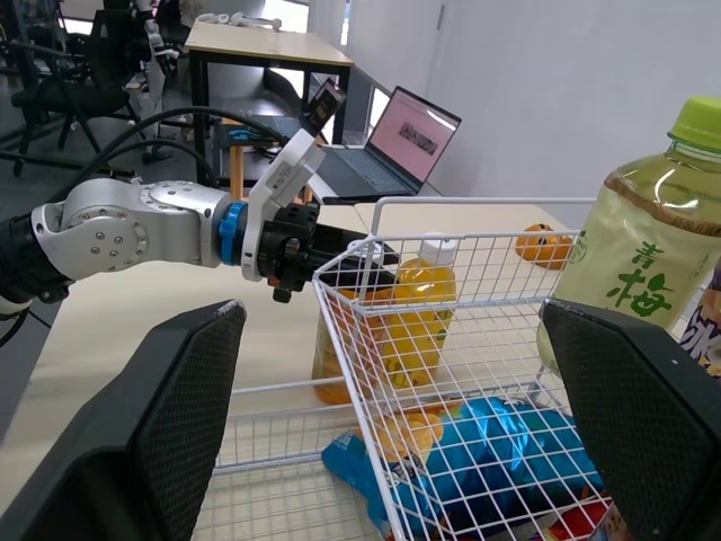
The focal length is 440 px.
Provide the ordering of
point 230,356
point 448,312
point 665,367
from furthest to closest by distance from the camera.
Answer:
point 448,312 → point 230,356 → point 665,367

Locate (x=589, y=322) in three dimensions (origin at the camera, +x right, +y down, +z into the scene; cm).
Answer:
(4.4, 1.0, 8.4)

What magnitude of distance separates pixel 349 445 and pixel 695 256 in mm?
259

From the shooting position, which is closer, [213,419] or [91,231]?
[213,419]

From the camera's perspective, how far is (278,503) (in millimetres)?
344

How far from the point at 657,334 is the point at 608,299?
195 millimetres

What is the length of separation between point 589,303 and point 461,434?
0.360 ft

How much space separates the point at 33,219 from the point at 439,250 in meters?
0.291

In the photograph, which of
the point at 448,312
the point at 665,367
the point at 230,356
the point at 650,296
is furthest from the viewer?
the point at 448,312

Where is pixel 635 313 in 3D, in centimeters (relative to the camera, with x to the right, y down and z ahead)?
(15.3, 2.3, 24.4)

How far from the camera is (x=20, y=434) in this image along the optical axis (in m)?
0.357

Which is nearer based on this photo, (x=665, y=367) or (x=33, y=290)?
(x=665, y=367)

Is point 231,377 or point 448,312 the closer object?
point 231,377

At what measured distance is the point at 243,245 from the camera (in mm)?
327

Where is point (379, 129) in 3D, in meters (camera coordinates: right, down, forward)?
(0.049, -0.426, 1.304)

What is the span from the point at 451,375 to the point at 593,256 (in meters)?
0.220

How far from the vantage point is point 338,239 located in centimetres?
35.5

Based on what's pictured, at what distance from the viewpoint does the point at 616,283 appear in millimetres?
242

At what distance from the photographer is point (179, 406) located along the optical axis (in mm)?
67

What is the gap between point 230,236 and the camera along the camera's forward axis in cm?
32.9

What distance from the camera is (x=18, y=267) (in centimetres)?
30.4

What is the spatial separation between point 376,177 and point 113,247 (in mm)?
913

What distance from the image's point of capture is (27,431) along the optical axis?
359mm
